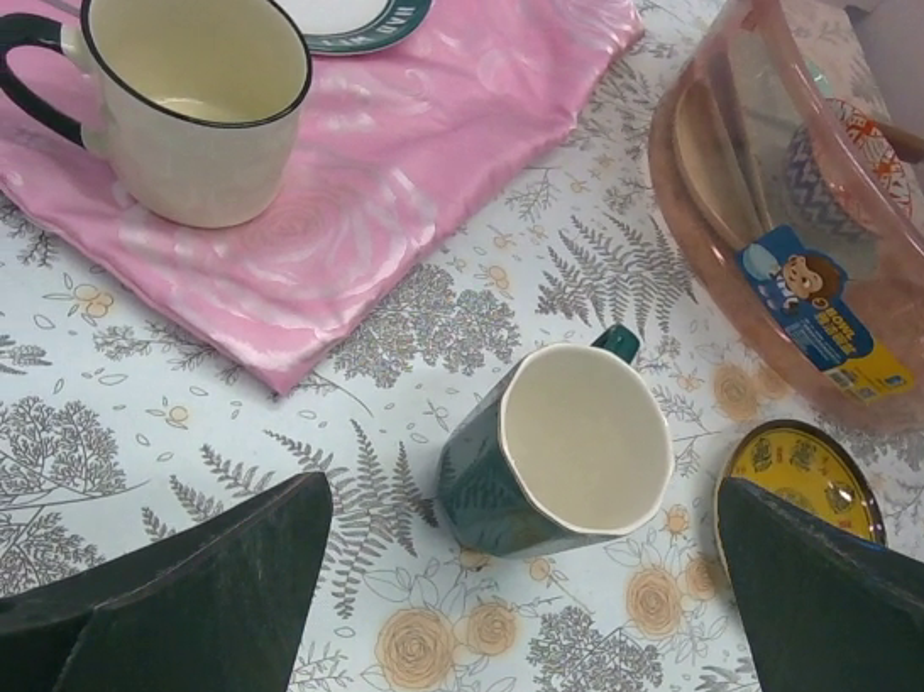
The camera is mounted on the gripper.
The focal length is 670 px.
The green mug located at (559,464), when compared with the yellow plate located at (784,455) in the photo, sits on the left.
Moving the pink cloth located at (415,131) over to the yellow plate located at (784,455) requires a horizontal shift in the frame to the right.
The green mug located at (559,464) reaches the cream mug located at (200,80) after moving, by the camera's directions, 180 mm to the left, 191 mm up and 65 mm forward.
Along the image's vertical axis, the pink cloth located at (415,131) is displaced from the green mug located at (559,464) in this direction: up.
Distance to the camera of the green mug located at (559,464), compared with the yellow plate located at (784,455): closer.
